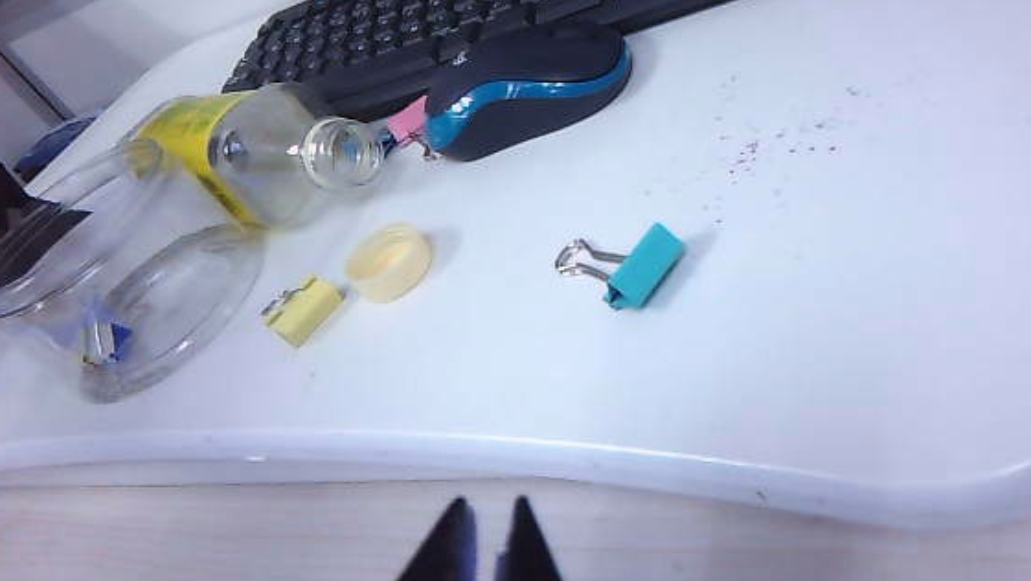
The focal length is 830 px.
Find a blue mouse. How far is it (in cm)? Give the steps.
Location: (524, 83)
Opposite edges: (427, 118), (626, 45)
Span in pixels = √((626 − 427)² + (118 − 45)²) = 212 px
True span ≈ 9.1 cm
Depth = focal length × true span ÷ span in pixels = 830 × 9.1 ÷ 212 = 35.6 cm
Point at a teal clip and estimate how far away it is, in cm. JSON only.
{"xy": [631, 285], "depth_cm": 24.3}
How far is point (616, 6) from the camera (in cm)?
38.1
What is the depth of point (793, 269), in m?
0.233
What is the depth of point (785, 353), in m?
0.213
